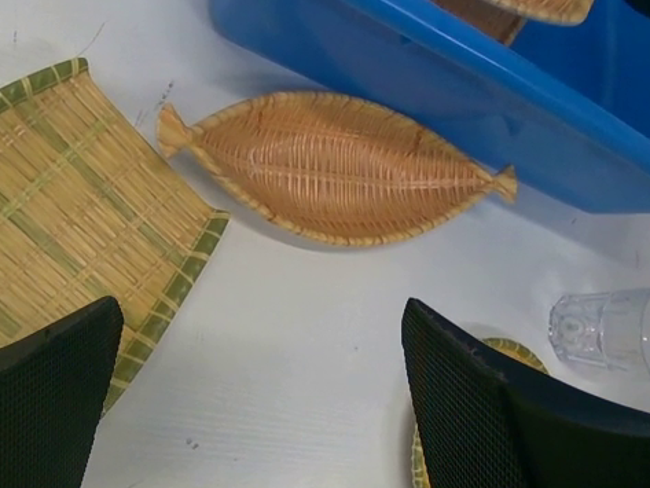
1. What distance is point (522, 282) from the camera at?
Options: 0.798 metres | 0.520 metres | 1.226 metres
0.520 metres
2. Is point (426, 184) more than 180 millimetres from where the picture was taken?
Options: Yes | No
Yes
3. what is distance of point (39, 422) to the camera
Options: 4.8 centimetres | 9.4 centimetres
9.4 centimetres
